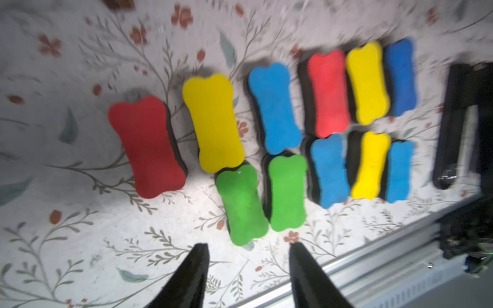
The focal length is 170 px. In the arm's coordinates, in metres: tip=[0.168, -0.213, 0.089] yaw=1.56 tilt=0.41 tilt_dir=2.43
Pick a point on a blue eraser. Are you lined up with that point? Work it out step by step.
Blue eraser: at (269, 80)
Going straight down, the gripper lands at: (228, 205)
Error right in the image ~ 0.036 m
Error up in the image ~ 0.098 m
Image right, in the arm's axes = (cos(yaw), sin(yaw)) = (cos(1.56), sin(1.56)) = (0.011, 1.000)
Image up, in the arm's axes = (-sin(yaw), cos(yaw)) = (-1.000, 0.011)
Move = error right * image right + error up * image up = 0.036 * (0.011, 1.000) + 0.098 * (-1.000, 0.011) = (-0.098, 0.037) m
New position = tip + move = (0.168, -0.213) + (-0.098, 0.037) = (0.070, -0.176) m
Length of the move = sqrt((-0.098)**2 + 0.037**2) = 0.105 m
Lined up (within 0.02 m)? 0.105 >= 0.02, so no
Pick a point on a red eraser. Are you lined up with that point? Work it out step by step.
Red eraser: at (139, 121)
Going straight down, the gripper lands at: (228, 205)
Error right in the image ~ -0.063 m
Error up in the image ~ 0.067 m
Image right, in the arm's axes = (cos(yaw), sin(yaw)) = (cos(1.56), sin(1.56)) = (0.011, 1.000)
Image up, in the arm's axes = (-sin(yaw), cos(yaw)) = (-1.000, 0.011)
Move = error right * image right + error up * image up = -0.063 * (0.011, 1.000) + 0.067 * (-1.000, 0.011) = (-0.068, -0.062) m
New position = tip + move = (0.168, -0.213) + (-0.068, -0.062) = (0.100, -0.275) m
Length of the move = sqrt((-0.068)**2 + (-0.062)**2) = 0.092 m
Lined up (within 0.02 m)? 0.092 >= 0.02, so no
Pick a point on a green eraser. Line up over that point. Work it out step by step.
Green eraser: at (235, 183)
Going straight down, the gripper lands at: (228, 205)
Error right in the image ~ 0.006 m
Error up in the image ~ 0.018 m
Image right, in the arm's axes = (cos(yaw), sin(yaw)) = (cos(1.56), sin(1.56)) = (0.011, 1.000)
Image up, in the arm's axes = (-sin(yaw), cos(yaw)) = (-1.000, 0.011)
Move = error right * image right + error up * image up = 0.006 * (0.011, 1.000) + 0.018 * (-1.000, 0.011) = (-0.018, 0.006) m
New position = tip + move = (0.168, -0.213) + (-0.018, 0.006) = (0.150, -0.207) m
Length of the move = sqrt((-0.018)**2 + 0.006**2) = 0.019 m
Lined up before the move (within 0.02 m)? 0.019 < 0.02, so yes
